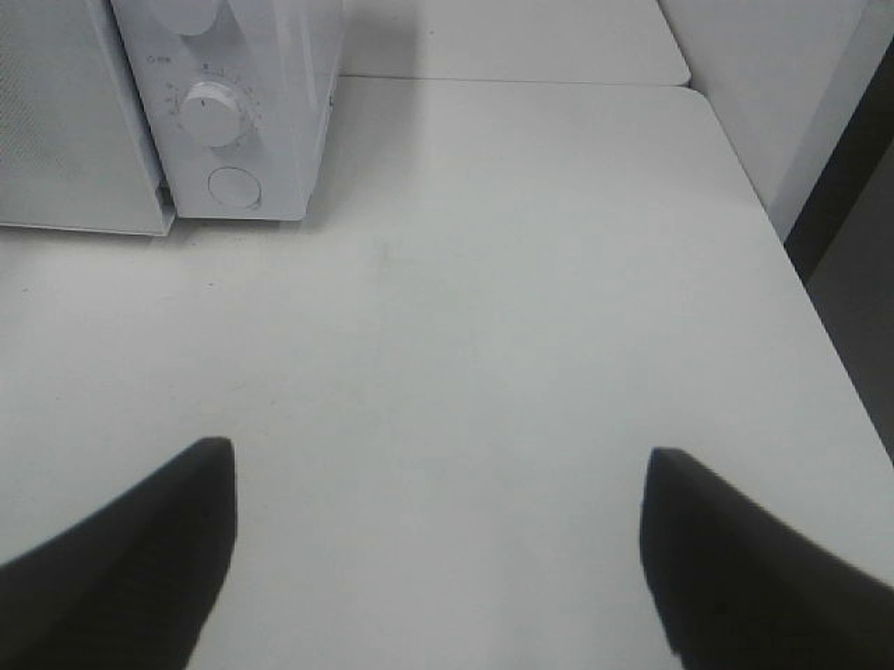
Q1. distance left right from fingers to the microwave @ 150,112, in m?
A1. Close to 0.181 m left.

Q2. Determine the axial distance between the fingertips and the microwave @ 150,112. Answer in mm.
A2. About 361 mm along the axis.

